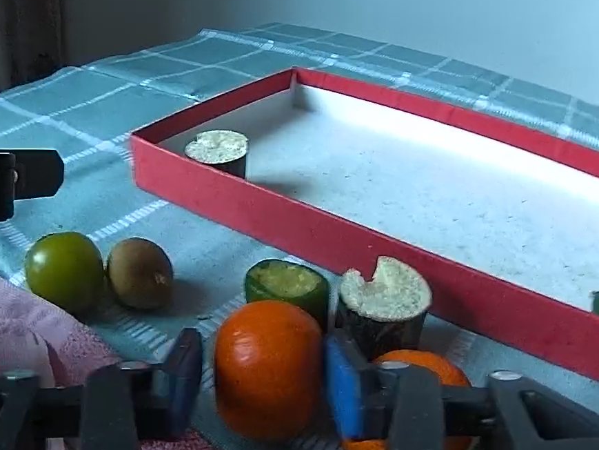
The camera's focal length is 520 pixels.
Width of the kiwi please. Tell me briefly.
Maybe 2.8 centimetres.
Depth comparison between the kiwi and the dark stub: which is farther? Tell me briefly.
The kiwi, by depth.
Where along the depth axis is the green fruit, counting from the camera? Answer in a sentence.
The depth is 19.6 centimetres.
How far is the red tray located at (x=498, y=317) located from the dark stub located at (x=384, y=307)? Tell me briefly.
About 5.9 centimetres.
